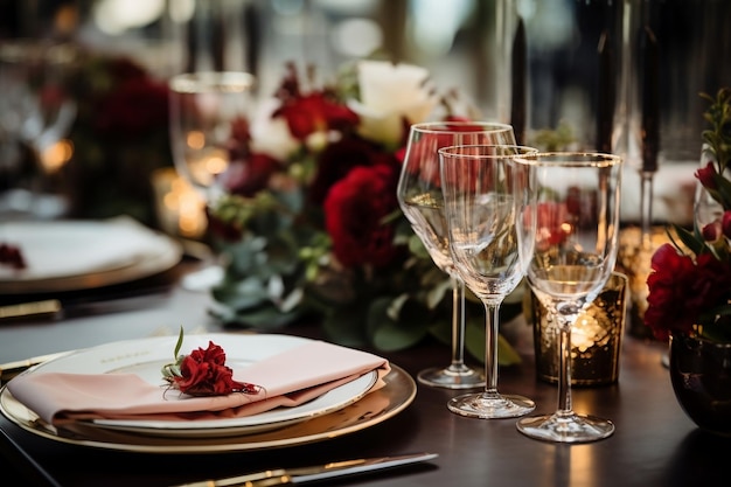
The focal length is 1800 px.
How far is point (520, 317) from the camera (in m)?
1.44
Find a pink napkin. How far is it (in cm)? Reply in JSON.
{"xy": [172, 404], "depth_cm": 119.9}
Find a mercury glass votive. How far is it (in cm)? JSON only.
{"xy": [585, 338], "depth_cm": 135.0}
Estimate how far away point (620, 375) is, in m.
1.37
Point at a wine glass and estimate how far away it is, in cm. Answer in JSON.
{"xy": [570, 264], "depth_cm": 118.6}
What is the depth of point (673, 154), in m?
1.48
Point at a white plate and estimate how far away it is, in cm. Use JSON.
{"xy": [235, 355], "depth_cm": 135.8}
